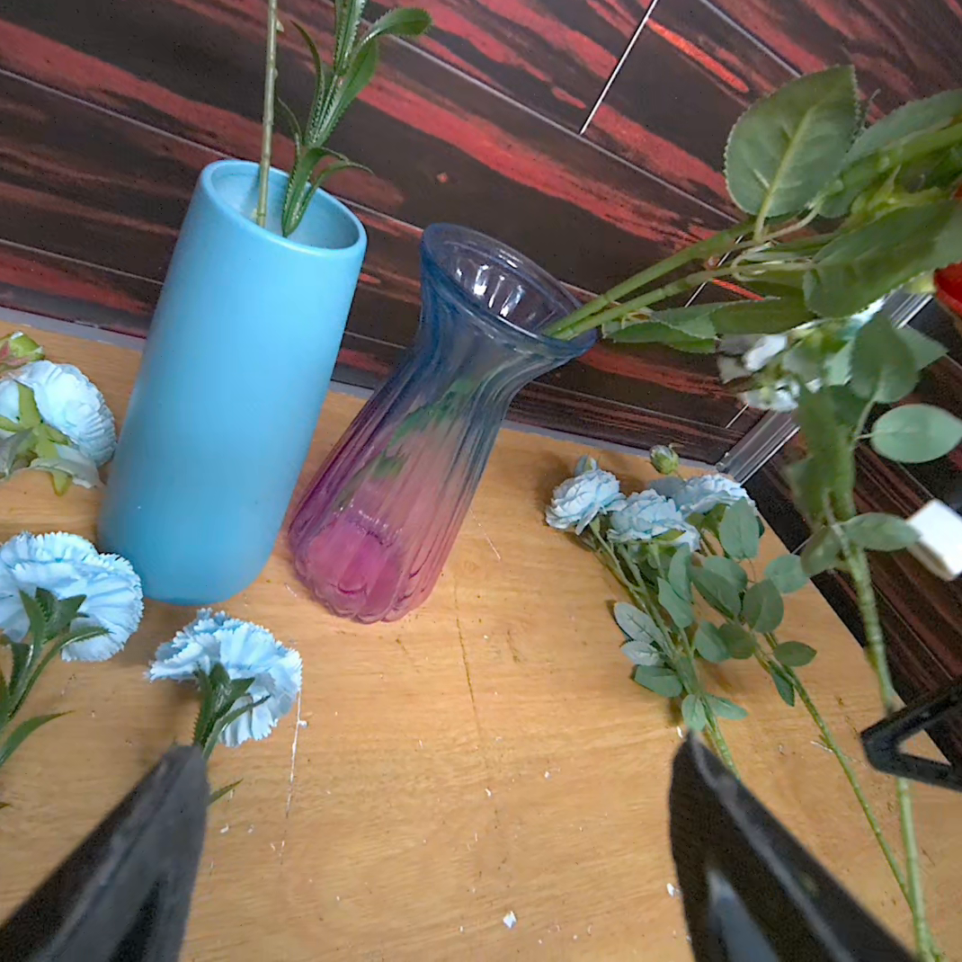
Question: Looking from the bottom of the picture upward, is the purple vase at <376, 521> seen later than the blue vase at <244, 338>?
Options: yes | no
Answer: no

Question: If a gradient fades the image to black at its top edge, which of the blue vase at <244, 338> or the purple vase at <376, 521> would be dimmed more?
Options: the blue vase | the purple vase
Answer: the blue vase

